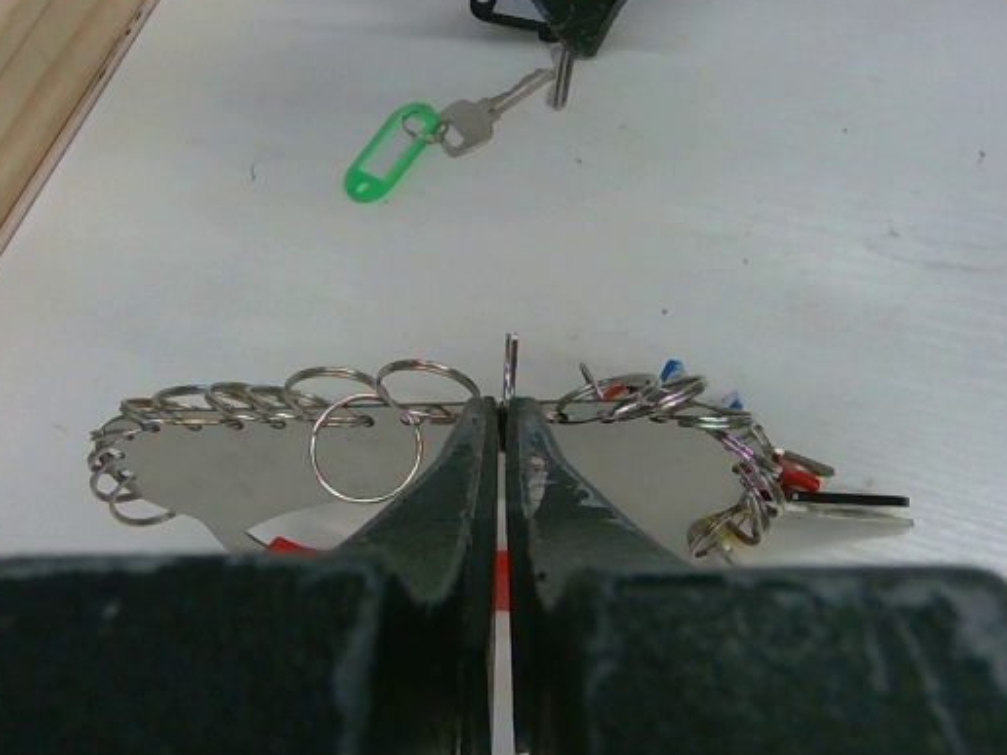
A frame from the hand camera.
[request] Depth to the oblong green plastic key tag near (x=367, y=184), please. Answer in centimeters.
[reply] 29.3
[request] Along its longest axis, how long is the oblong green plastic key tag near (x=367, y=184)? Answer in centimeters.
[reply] 4.9
